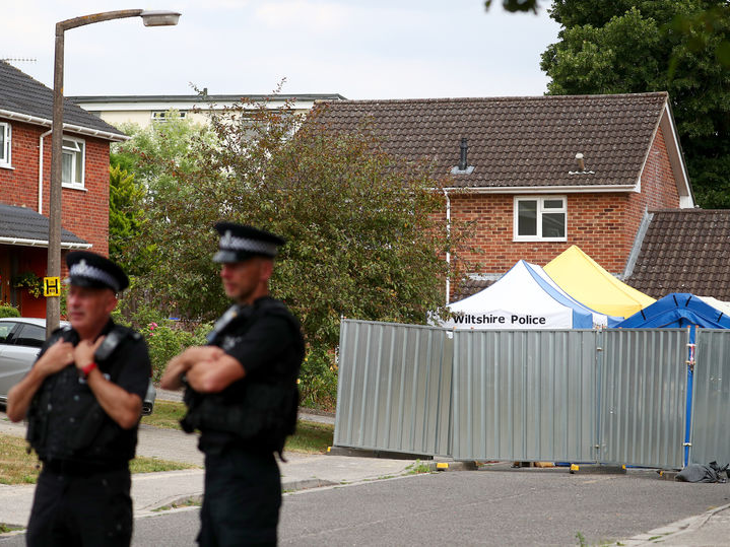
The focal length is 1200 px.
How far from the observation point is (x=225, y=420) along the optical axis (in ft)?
15.3

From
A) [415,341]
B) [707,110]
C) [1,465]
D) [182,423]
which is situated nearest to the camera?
[182,423]

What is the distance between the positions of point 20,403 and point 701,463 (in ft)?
40.7

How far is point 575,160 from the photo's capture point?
102ft

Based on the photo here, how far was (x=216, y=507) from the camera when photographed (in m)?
4.68

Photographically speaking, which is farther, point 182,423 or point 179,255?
point 179,255

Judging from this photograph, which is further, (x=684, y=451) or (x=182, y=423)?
(x=684, y=451)

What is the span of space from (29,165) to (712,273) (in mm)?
17269

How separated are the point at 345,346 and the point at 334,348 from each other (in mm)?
3703

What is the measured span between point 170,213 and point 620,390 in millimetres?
7733

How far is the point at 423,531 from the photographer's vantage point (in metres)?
10.4

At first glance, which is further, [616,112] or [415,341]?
[616,112]

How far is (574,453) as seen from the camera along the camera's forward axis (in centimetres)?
1627

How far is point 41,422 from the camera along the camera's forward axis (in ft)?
16.3

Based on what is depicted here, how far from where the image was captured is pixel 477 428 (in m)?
16.6

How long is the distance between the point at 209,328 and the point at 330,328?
7.68 meters

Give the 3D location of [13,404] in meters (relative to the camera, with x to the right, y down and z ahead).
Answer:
(-1.47, 0.55, 5.00)

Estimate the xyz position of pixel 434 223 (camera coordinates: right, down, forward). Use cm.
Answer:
(116, -83, 2017)

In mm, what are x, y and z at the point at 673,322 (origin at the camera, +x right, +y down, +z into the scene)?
(4453, 703, 17361)

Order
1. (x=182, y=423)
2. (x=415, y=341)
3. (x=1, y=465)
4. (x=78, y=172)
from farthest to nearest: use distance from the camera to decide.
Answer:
(x=78, y=172) → (x=415, y=341) → (x=1, y=465) → (x=182, y=423)

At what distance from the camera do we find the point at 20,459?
1412 centimetres

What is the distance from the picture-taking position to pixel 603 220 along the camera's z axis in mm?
30779

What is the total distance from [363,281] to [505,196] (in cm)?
1291
